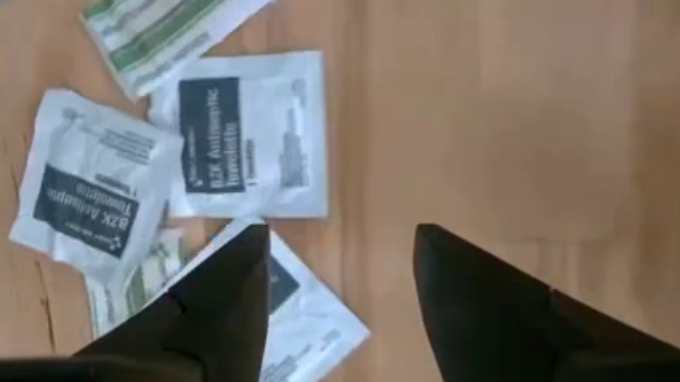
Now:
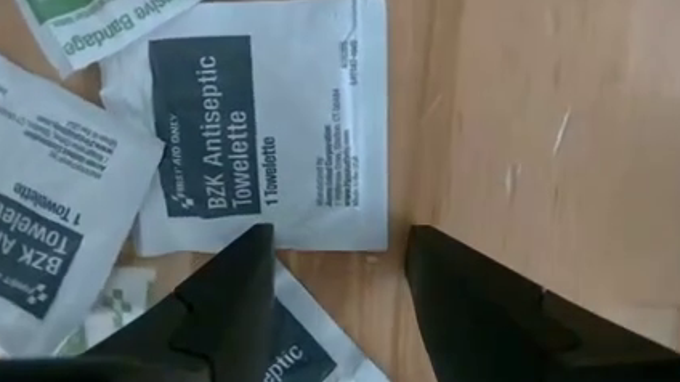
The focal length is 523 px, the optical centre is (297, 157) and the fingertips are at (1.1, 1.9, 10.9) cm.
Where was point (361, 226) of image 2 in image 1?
[310, 200]
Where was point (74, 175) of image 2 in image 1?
[131, 165]
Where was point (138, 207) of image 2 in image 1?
[170, 185]
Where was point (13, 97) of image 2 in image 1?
[90, 120]
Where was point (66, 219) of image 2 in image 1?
[128, 192]
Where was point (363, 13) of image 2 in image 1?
[308, 63]
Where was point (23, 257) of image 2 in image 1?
[104, 220]
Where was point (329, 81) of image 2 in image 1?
[286, 104]
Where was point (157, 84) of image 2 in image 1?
[182, 106]
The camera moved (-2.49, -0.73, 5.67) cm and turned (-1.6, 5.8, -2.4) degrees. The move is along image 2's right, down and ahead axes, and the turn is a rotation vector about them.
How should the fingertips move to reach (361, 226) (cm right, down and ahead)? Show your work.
Same point in image 1: (310, 200)
Lens distortion: small
Without the rotation = (310, 200) rotated by (1.6, -5.8, 2.4) degrees = (256, 185)
Disparity in x = 256 - 361 = -105 px
Pixels from centre = 256 - 297 = -41 px
Depth = (focal length * move right - pixels from centre * move ahead) / disparity = (523 * (-2.49) - (-41) * 5.67) / (-105) = (-1302.27 - (-232.47)) / (-105) = -1069.8 / (-105) = 10.2 cm
Right of the camera = (x - centre x) * depth / focal length = (361 - 297) * 10.2 / 523 = 1.2 cm
Down from the camera = (y - centre y) * depth / focal length = (226 - 157) * 10.2 / 523 = 1.3 cm
From the fingertips = (right, down, depth) - fingertips = (1.2, 1.3, 10.2) - (1.1, 1.9, 10.9) = (0.1, -0.6, -0.7) cm
Between the fingers? yes
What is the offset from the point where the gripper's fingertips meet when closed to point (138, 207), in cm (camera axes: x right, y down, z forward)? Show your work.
Same point in image 1: (170, 185)
Lens distortion: small
Without the rotation = (170, 185) rotated by (1.6, -5.8, 2.4) degrees = (112, 164)
Disparity in y = 164 - 207 = -43 px
Pixels from centre = 164 - 157 = 7 px
Depth = (focal length * move down - pixels from centre * move ahead) / disparity = (523 * (-0.73) - 7 * 5.67) / (-43) = (-381.79 - 39.69) / (-43) = -421.48 / (-43) = 9.8 cm
Right of the camera = (x - centre x) * depth / focal length = (138 - 297) * 9.8 / 523 = -3.0 cm
Down from the camera = (y - centre y) * depth / focal length = (207 - 157) * 9.8 / 523 = 0.9 cm
From the fingertips = (right, down, depth) - fingertips = (-3.0, 0.9, 9.8) - (1.1, 1.9, 10.9) = (-4.1, -1.0, -1.1) cm
Between the fingers? maybe
